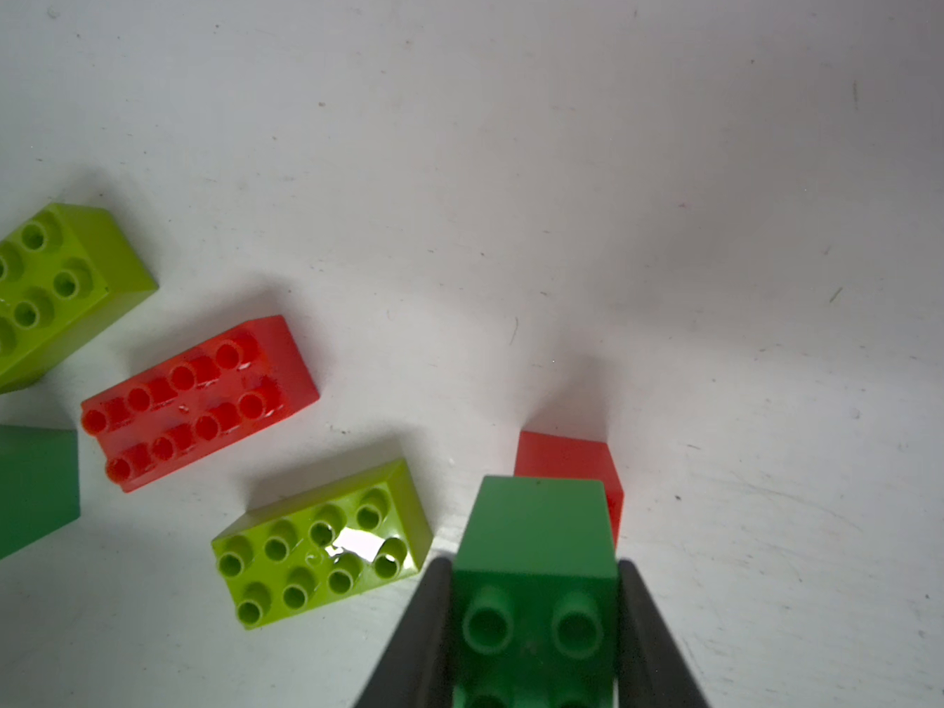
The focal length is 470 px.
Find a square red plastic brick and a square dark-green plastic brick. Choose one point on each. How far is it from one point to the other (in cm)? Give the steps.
Square red plastic brick: at (238, 383), depth ~ 15.4 cm
Square dark-green plastic brick: at (533, 574), depth ~ 7.9 cm
Difference across the image ~ 9.8 cm
Depth difference = 15.4 - 7.9 = 7.5 cm
Total distance = sqrt(difference across the image**2 + depth difference**2) = sqrt(9.8**2 + 7.5**2) = 12.3 cm
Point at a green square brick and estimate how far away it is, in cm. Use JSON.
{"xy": [60, 278], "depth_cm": 14.7}
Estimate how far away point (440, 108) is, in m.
0.160
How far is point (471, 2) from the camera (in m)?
0.157
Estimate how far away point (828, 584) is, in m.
0.174
